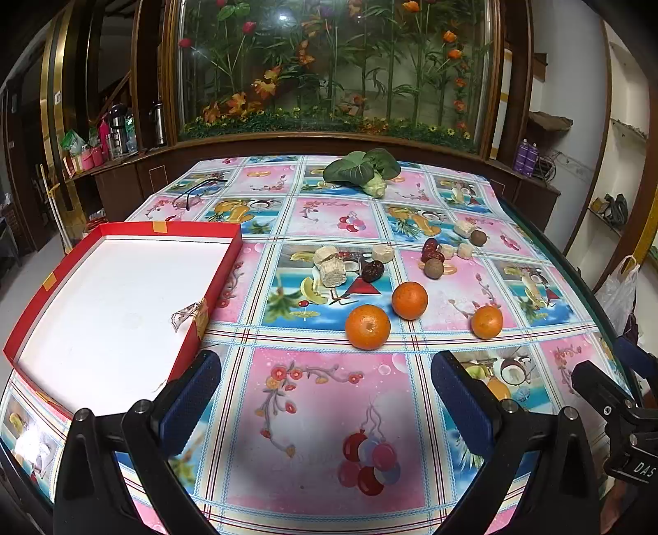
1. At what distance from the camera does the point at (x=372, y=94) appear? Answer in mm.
Approximately 1040 millimeters
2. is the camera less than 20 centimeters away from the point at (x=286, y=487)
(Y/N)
Y
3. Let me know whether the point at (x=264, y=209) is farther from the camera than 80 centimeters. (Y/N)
N
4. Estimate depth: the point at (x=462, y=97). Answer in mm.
Approximately 988 millimeters
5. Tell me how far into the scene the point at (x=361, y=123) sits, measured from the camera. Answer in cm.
Approximately 111.6 centimeters
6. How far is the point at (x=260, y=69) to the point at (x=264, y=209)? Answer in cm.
Approximately 110.5 centimeters
